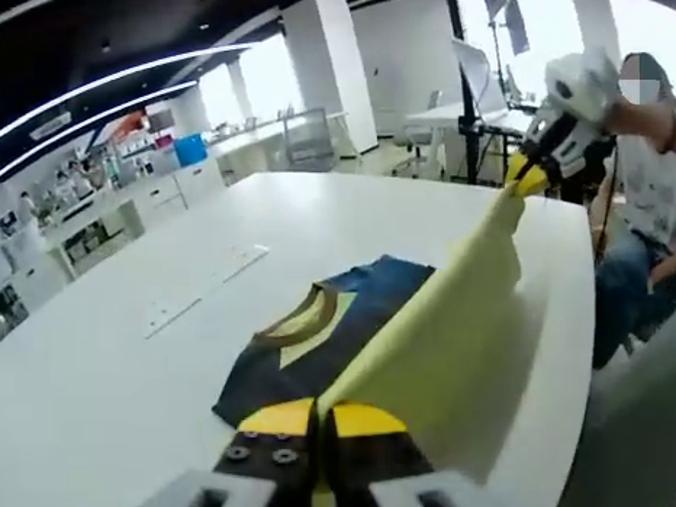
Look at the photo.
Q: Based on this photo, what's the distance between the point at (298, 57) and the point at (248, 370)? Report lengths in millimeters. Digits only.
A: 4852
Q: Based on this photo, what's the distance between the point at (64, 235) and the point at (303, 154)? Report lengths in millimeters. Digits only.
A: 2233
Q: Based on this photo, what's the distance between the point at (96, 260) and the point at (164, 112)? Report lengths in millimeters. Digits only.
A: 2644
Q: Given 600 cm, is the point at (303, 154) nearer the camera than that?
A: yes
